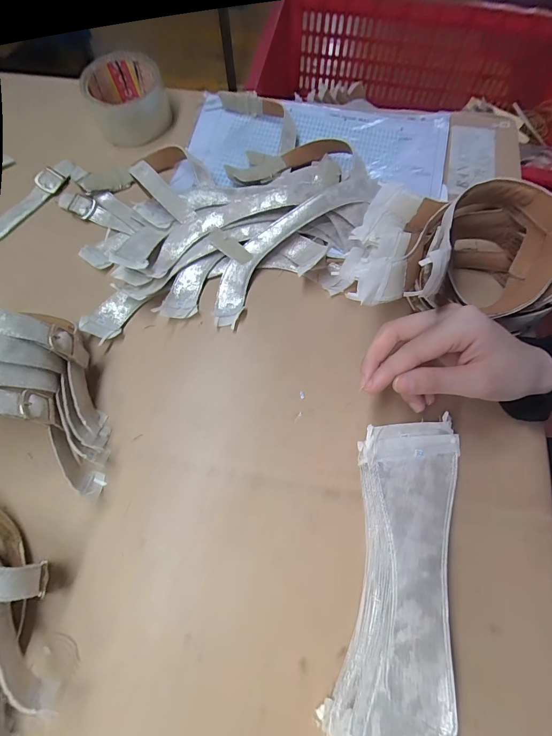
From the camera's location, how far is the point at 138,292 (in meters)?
0.333

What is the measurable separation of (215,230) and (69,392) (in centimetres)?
20.1

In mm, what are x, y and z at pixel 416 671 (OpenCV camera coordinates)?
(83, 180, 207)

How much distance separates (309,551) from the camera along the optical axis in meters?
0.271

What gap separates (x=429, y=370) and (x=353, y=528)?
0.449ft

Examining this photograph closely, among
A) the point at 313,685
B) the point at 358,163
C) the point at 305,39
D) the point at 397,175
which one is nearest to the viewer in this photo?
the point at 313,685

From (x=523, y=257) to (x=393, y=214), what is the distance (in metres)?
0.110

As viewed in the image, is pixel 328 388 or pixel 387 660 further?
pixel 328 388

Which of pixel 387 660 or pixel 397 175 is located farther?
pixel 397 175

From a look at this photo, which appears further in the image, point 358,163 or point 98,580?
point 358,163

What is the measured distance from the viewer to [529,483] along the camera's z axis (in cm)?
28.6

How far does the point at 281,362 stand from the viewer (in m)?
0.325

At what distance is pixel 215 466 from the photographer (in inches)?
11.30

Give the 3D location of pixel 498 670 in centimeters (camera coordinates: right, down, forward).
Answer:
(15.5, 21.1, 24.3)

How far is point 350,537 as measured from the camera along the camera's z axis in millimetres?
272

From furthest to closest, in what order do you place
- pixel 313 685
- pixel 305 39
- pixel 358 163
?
pixel 305 39, pixel 358 163, pixel 313 685

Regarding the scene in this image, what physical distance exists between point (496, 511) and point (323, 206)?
0.304 meters

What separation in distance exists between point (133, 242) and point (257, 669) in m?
0.372

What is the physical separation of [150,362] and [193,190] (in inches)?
7.60

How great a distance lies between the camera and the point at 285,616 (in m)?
0.256

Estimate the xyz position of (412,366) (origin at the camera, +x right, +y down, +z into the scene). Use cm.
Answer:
(9.4, -0.1, 23.8)

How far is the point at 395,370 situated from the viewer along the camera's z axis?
0.239 metres

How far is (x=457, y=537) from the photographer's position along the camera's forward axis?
0.878ft
